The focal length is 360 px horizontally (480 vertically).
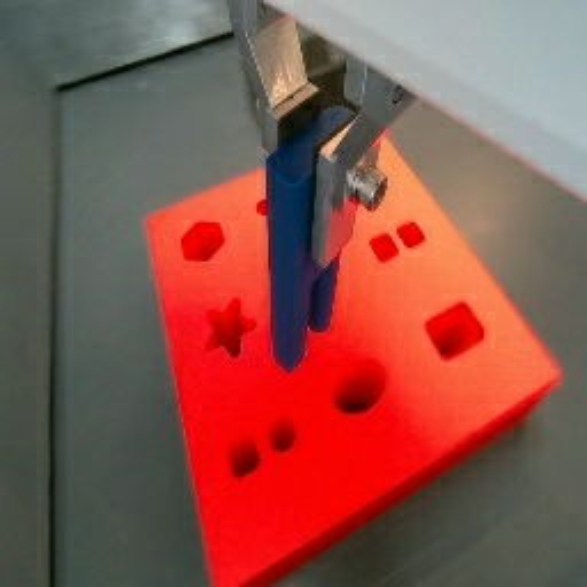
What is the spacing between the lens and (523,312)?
30.3 cm

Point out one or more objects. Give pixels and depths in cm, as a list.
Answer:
- red block [303, 496]: 19.9 cm

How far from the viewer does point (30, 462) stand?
0.25 meters

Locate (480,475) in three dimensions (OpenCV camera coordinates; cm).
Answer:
(13.3, 9.3, 24.5)

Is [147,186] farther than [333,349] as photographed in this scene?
Yes

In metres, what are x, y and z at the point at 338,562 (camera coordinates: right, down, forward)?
(0.033, 0.127, 0.226)

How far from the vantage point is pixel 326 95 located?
0.41m

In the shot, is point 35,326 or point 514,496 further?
point 35,326

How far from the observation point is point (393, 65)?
71 mm

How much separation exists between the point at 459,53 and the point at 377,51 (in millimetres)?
16

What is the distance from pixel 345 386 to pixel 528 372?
0.379 feet

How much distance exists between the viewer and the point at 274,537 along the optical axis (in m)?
0.19

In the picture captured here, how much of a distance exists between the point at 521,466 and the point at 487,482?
0.089 feet

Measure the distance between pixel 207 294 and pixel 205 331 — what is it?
0.079ft

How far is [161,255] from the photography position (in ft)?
0.94

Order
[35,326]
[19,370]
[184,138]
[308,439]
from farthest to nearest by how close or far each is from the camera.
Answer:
[184,138], [35,326], [19,370], [308,439]

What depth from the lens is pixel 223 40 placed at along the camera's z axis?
553 mm

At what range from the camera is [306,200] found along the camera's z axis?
0.12 m
